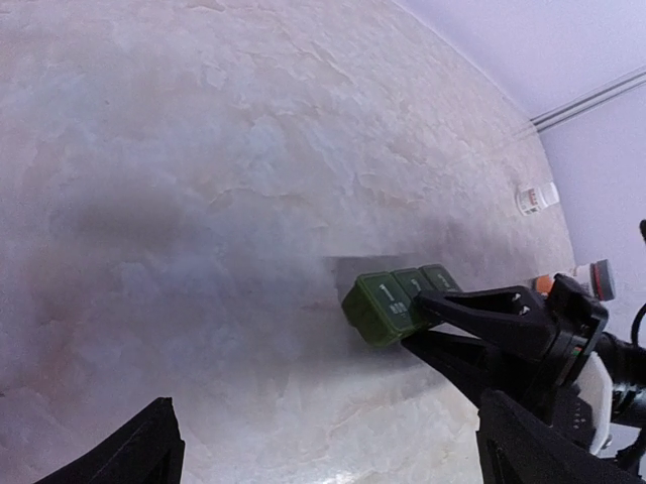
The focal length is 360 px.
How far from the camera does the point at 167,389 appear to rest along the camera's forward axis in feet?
0.444

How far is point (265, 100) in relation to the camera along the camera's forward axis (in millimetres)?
216

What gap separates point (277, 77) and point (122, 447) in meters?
0.232

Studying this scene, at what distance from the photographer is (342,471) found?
175 mm

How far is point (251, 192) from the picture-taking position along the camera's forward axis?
0.192 m

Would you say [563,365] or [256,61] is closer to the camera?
[563,365]

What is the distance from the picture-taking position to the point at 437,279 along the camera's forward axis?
0.750 ft

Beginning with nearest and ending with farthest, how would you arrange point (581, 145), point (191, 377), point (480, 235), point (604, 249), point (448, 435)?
point (191, 377), point (448, 435), point (480, 235), point (604, 249), point (581, 145)

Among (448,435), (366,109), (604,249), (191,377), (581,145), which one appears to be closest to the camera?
(191,377)

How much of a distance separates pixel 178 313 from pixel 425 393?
0.178 meters

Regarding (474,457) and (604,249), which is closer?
(474,457)

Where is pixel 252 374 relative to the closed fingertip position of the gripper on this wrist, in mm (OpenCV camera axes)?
(-36, 13, 68)

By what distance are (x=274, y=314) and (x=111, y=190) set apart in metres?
0.101

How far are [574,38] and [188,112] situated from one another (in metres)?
0.709

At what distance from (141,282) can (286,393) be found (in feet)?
0.293

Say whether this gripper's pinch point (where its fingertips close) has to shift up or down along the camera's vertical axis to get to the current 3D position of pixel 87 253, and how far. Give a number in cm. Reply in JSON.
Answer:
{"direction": "up", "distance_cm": 4.6}

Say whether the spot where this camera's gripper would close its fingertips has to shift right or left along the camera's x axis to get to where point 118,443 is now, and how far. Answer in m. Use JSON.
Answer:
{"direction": "left", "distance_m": 0.050}

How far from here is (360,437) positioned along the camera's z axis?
18.9 cm

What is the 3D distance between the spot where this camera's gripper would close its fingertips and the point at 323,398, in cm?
9.5

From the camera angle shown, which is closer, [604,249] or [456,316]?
[456,316]

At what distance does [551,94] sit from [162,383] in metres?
0.889

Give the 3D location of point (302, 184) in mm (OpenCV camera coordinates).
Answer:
(-13, -36, 216)

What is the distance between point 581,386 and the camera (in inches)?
5.62

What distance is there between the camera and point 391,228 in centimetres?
25.6

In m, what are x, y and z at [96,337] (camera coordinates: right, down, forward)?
(-0.094, 0.039, 0.123)

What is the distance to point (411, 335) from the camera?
0.200 m

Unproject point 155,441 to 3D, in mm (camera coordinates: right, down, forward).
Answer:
(-46, 54, 79)
